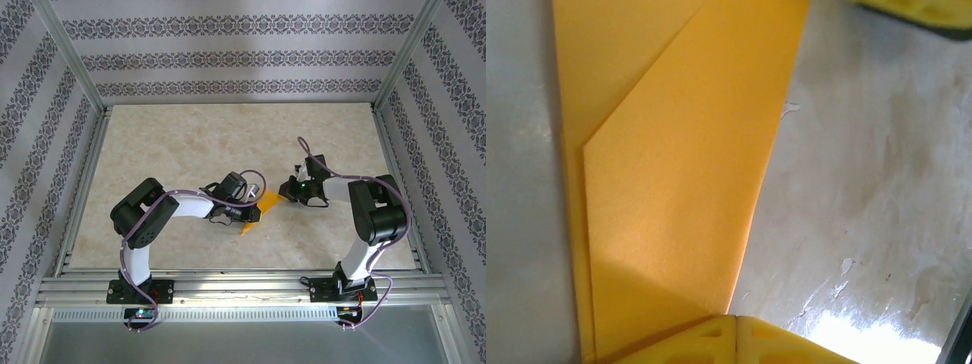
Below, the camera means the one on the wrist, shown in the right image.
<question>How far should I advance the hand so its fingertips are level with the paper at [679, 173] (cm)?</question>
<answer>0.8cm ahead.</answer>
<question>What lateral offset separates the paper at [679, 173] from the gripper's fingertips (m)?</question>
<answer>0.014m to the left to line up with the paper at [679, 173].</answer>
